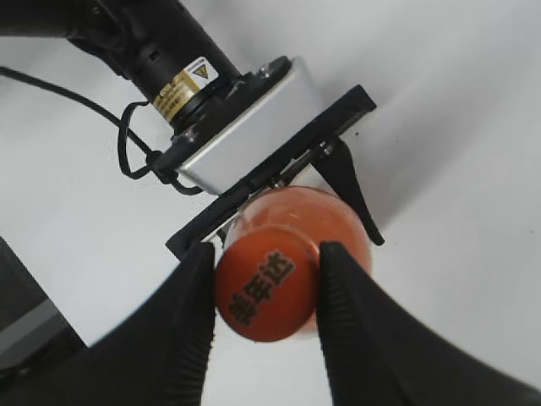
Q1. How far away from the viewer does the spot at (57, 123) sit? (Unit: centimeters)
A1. Around 42.9 centimeters

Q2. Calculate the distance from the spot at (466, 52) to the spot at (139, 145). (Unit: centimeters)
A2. Around 30.5 centimeters

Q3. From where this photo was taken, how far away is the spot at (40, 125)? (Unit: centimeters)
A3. Around 43.2 centimeters

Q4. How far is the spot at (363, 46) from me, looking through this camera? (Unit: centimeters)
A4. Around 38.8 centimeters

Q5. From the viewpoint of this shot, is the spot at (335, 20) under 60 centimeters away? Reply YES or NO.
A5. YES

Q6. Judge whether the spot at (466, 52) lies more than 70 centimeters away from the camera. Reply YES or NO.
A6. NO

